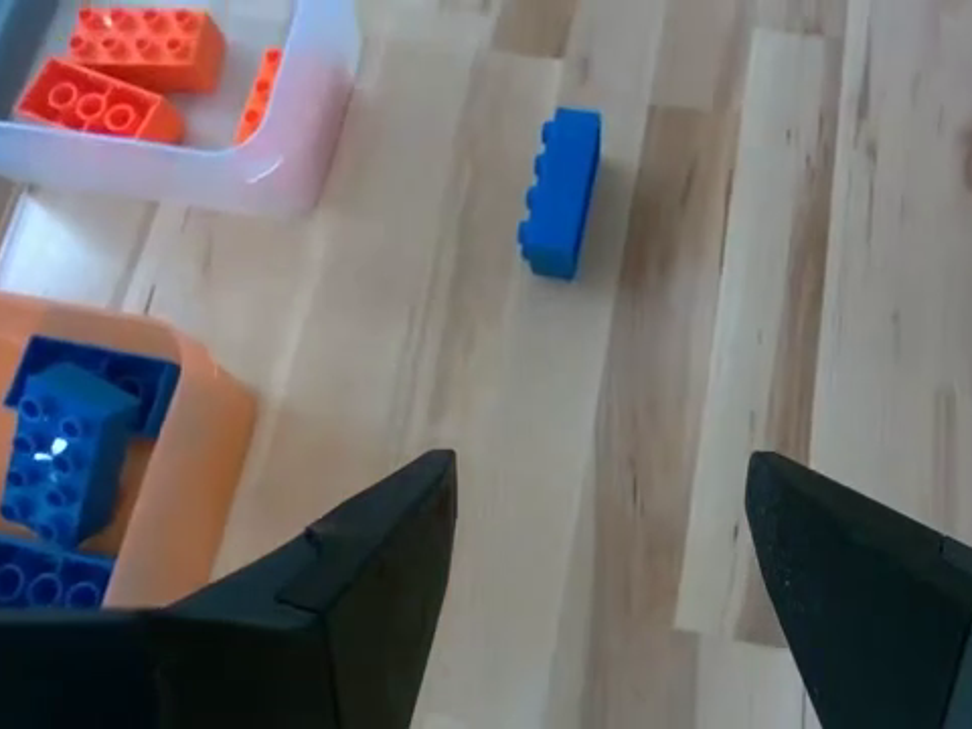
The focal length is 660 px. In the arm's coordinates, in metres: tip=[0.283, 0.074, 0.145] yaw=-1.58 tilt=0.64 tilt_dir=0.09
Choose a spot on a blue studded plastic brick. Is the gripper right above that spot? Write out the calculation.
Blue studded plastic brick: pixel (73, 408)
Spot straight below the gripper: (609, 530)
Offset right in the picture ≈ -0.194 m
Offset up in the picture ≈ 0.041 m
Picture right, in the arm's axes = (cos(yaw), sin(yaw)) = (cos(-1.58), sin(-1.58)) = (-0.009, -1.000)
Picture up, in the arm's axes = (-sin(yaw), cos(yaw)) = (1.000, -0.009)
Move = offset right × picture right + offset up × picture up = -0.194 × (-0.009, -1.000) + 0.041 × (1.000, -0.009) = (0.043, 0.194) m
New position = tip + move = (0.283, 0.074) + (0.043, 0.194) = (0.326, 0.268) m
Length of the move = √(0.043² + 0.194²) = 0.199 m
Lined up (within 0.02 m)? 0.199 ≥ 0.02, so no
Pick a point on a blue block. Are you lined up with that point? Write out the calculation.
Blue block: pixel (551, 231)
Spot straight below the gripper: (609, 530)
Offset right in the picture ≈ -0.020 m
Offset up in the picture ≈ 0.117 m
Picture right, in the arm's axes = (cos(yaw), sin(yaw)) = (cos(-1.58), sin(-1.58)) = (-0.009, -1.000)
Picture up, in the arm's axes = (-sin(yaw), cos(yaw)) = (1.000, -0.009)
Move = offset right × picture right + offset up × picture up = -0.020 × (-0.009, -1.000) + 0.117 × (1.000, -0.009) = (0.117, 0.019) m
New position = tip + move = (0.283, 0.074) + (0.117, 0.019) = (0.400, 0.093) m
Length of the move = √(0.117² + 0.019²) = 0.119 m
Lined up (within 0.02 m)? 0.119 ≥ 0.02, so no
